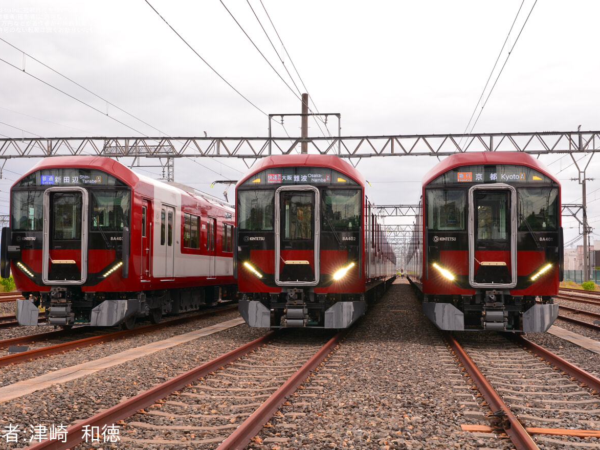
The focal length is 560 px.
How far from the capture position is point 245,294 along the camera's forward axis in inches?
457

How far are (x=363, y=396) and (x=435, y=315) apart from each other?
4665 millimetres

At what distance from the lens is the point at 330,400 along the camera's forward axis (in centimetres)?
629

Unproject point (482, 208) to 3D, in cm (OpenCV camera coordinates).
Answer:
(348, -31, 1077)

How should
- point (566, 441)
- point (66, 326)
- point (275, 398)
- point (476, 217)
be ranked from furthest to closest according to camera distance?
point (66, 326), point (476, 217), point (275, 398), point (566, 441)

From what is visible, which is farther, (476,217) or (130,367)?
(476,217)

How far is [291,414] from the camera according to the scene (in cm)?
568

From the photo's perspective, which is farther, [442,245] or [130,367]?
[442,245]

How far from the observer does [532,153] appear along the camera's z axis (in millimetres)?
23565

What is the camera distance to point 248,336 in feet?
39.3

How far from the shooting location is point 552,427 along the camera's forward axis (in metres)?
5.42

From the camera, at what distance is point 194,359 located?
8982mm

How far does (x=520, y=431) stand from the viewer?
16.0 feet

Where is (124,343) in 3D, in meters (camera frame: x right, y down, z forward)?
(-3.41, 2.30, 10.78)

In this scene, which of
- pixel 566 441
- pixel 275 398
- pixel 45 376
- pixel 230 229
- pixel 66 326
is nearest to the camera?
pixel 566 441

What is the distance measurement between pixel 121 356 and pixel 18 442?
14.9ft

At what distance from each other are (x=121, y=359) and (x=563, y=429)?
6410mm

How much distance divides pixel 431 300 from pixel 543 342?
2390 mm

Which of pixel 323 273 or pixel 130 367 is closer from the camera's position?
pixel 130 367

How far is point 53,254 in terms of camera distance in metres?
11.4

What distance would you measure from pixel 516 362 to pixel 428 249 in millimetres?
2730

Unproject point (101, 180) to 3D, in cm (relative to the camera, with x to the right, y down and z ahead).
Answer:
(-411, -92, 1151)

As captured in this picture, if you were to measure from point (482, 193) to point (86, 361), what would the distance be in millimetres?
7644
